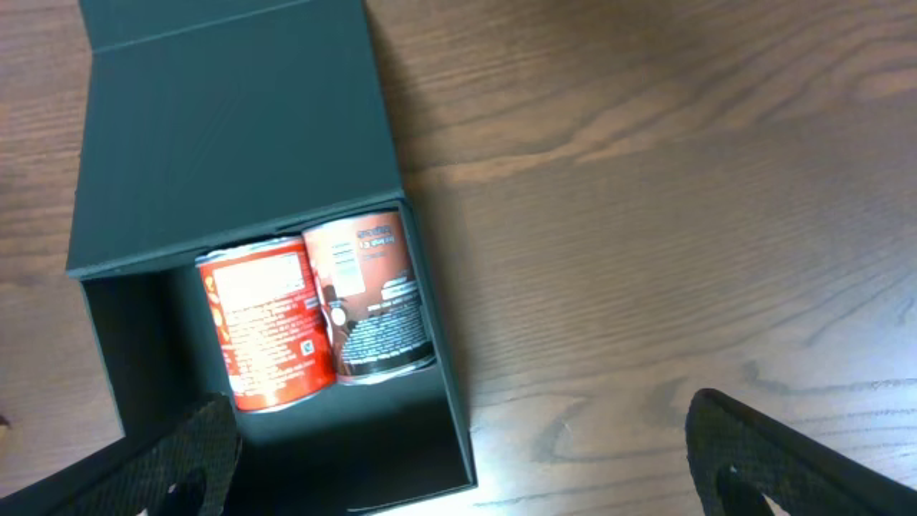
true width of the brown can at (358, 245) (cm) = 6
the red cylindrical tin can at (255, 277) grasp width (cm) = 6
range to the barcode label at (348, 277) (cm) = 28
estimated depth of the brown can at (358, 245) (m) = 0.28
